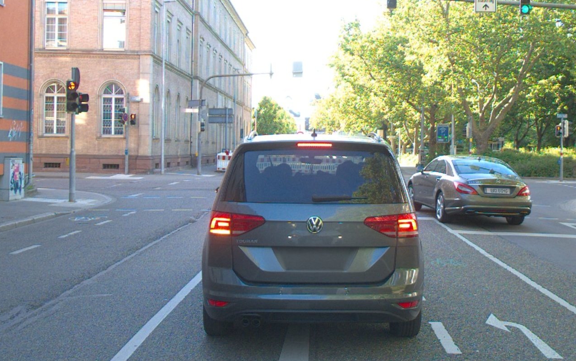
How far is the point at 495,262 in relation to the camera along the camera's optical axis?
10.1 m

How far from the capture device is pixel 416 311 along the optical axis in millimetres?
5350

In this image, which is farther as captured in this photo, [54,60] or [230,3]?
[230,3]

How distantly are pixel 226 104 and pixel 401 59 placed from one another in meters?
16.6

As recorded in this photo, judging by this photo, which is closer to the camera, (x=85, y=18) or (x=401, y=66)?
(x=85, y=18)

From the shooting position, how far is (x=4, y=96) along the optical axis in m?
19.4

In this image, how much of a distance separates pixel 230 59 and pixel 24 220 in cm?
5421

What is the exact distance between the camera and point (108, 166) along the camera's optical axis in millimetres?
38562

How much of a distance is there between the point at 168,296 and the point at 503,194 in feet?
29.6

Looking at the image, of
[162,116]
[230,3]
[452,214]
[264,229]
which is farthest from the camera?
[230,3]

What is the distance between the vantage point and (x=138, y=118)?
38083 mm

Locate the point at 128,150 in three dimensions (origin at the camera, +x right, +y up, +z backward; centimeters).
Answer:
(-813, 147, -3779)

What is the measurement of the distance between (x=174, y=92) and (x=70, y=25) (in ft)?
26.3

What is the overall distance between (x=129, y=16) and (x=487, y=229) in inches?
1093

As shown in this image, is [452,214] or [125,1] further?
[125,1]

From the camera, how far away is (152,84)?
3834 centimetres

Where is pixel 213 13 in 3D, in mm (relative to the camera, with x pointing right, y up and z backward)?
(-5882, 12546, -57621)

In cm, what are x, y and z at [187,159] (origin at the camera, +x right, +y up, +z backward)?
(-660, 134, -4875)

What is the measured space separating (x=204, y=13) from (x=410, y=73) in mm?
18303

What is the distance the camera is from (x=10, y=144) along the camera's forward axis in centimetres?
1989

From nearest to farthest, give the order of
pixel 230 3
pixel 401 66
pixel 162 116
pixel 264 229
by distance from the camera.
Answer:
1. pixel 264 229
2. pixel 162 116
3. pixel 401 66
4. pixel 230 3

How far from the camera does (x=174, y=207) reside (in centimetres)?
1913

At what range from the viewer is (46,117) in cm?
3863
